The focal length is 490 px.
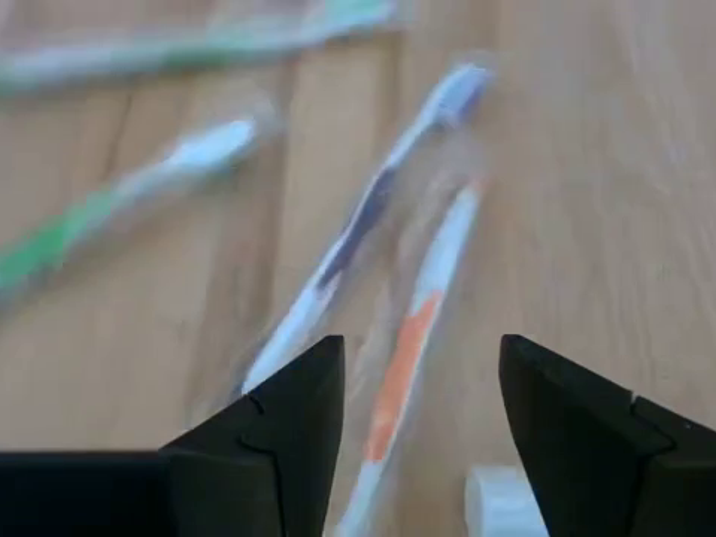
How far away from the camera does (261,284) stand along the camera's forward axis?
0.594 feet

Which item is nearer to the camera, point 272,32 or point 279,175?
point 279,175

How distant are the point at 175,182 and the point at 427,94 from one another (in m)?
0.116

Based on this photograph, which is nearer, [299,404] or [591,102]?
[299,404]

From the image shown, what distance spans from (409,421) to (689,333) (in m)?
0.112

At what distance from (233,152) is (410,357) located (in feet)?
0.343

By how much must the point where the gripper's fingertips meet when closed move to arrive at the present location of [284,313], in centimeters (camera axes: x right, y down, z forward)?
(-4.1, -0.3, 6.4)

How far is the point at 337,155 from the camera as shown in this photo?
20.5cm

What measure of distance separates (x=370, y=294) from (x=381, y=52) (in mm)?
123

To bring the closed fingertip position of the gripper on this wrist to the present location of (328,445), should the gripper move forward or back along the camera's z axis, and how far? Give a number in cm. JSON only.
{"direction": "back", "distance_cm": 2.3}

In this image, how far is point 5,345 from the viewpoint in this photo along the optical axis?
0.558 ft

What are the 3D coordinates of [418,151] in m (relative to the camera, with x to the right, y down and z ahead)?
(0.026, -0.050, 0.204)

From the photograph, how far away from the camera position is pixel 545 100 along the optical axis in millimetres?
220

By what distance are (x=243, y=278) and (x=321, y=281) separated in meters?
0.030

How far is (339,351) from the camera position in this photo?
0.097m

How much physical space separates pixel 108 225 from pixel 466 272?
0.136 metres

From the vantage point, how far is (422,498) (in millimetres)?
152

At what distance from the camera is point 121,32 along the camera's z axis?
23.0 cm

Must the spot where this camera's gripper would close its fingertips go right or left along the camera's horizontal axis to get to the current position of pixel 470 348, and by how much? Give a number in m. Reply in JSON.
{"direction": "right", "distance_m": 0.026}

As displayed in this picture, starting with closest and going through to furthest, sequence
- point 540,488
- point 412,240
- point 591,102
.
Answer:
point 540,488
point 412,240
point 591,102

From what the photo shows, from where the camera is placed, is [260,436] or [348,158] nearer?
[260,436]

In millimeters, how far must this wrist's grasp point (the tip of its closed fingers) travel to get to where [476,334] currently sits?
72

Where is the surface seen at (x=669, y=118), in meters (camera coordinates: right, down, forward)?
(0.145, -0.070, 0.218)

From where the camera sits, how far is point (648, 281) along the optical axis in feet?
0.605

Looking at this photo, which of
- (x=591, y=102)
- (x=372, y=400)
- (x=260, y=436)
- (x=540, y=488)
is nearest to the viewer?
(x=260, y=436)

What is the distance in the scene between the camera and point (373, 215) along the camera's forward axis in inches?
7.51

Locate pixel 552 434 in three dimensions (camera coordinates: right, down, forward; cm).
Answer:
(3.3, 2.8, 8.0)
